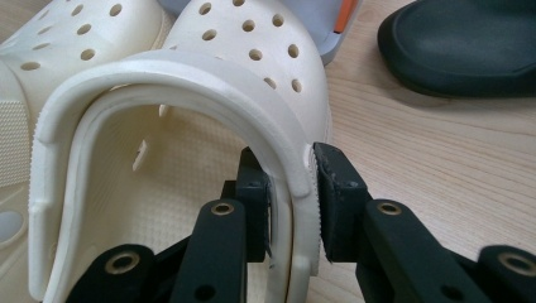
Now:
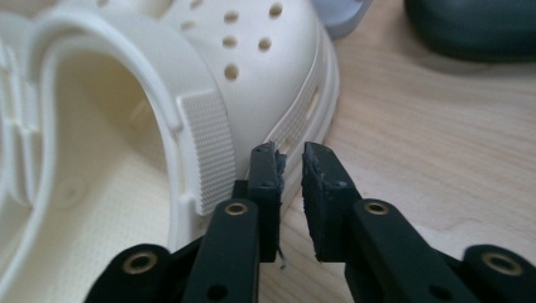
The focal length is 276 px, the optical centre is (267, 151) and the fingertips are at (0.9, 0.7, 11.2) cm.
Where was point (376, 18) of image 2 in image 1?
[351, 49]
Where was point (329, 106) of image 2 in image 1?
[327, 138]
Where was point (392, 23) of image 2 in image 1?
[366, 56]
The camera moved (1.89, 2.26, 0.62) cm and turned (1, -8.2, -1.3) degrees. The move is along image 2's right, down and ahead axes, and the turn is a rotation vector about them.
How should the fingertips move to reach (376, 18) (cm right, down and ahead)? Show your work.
Same point in image 1: (351, 49)
Lens distortion: small
With the camera's turn undone = (351, 49) rotated by (-1, 8.2, 1.3) degrees = (398, 51)
Shift in y = 51 - 18 = 33 px
Pixels from centre = 51 - 151 = -100 px
Depth = (focal length × move down - pixels from centre × move ahead) / shift = (276 × 2.26 - (-100) × 0.62) / 33 = (623.76 - (-62)) / 33 = 685.76 / 33 = 20.8 cm
Right of the camera = (x - centre x) × depth / focal length = (376 - 267) × 20.8 / 276 = 8.2 cm
Down from the camera = (y - centre y) × depth / focal length = (18 - 151) × 20.8 / 276 = -10.0 cm
Offset = (right, down, depth) - fingertips = (8.2, -10.0, 20.8) - (0.9, 0.7, 11.2) = (7.3, -10.7, 9.6) cm
Is that point where the fingertips would close? no
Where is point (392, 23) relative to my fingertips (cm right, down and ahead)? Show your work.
Same point in image 1: (366, 56)
Lens distortion: small
With the camera's turn undone = (366, 56) rotated by (-1, 8.2, 1.3) degrees = (415, 58)
Shift in y = 58 - 23 = 35 px
Pixels from centre = 58 - 151 = -93 px
Depth = (focal length × move down - pixels from centre × move ahead) / shift = (276 × 2.26 - (-93) × 0.62) / 35 = (623.76 - (-57.66)) / 35 = 681.42 / 35 = 19.5 cm
Right of the camera = (x - centre x) × depth / focal length = (392 - 267) × 19.5 / 276 = 8.8 cm
Down from the camera = (y - centre y) × depth / focal length = (23 - 151) × 19.5 / 276 = -9.0 cm
Offset = (right, down, depth) - fingertips = (8.8, -9.0, 19.5) - (0.9, 0.7, 11.2) = (7.9, -9.7, 8.3) cm
Is that point where the fingertips would close? no
